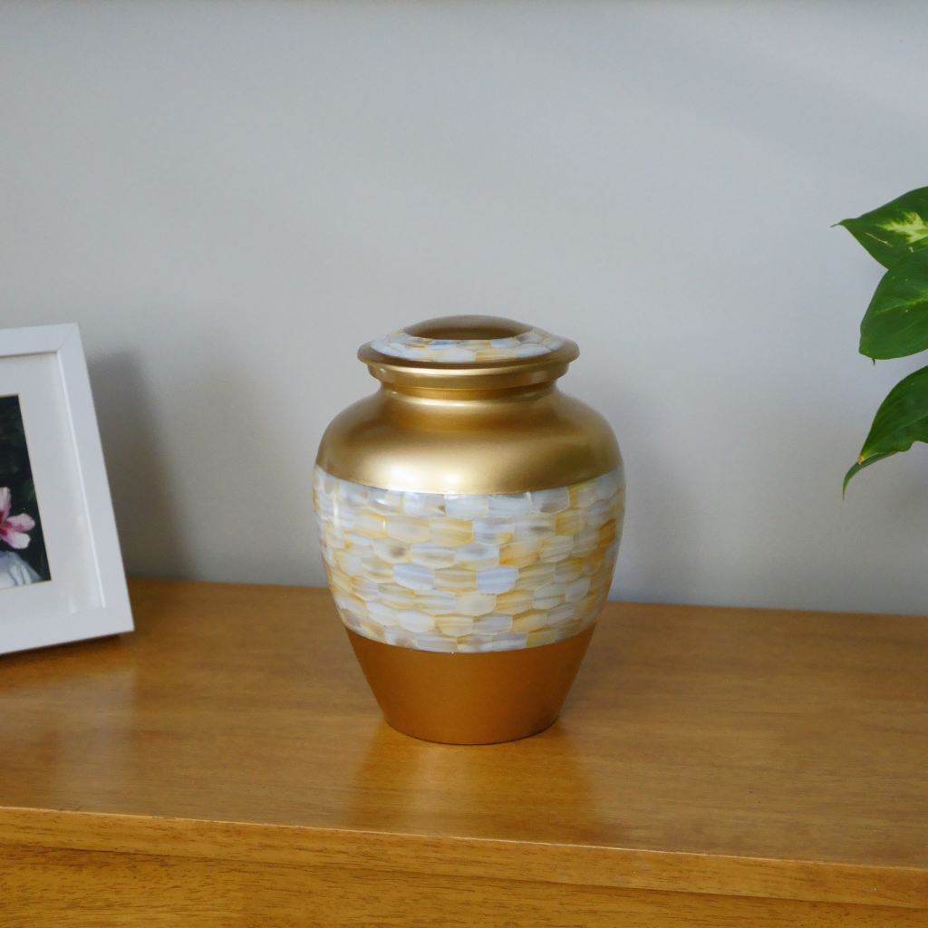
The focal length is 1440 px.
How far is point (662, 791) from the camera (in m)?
0.846
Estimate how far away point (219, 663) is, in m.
1.012
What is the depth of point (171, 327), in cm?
114.3
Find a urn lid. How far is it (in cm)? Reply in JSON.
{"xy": [468, 352], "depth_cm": 85.1}
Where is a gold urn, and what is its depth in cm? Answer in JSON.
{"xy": [469, 527], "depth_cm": 83.0}
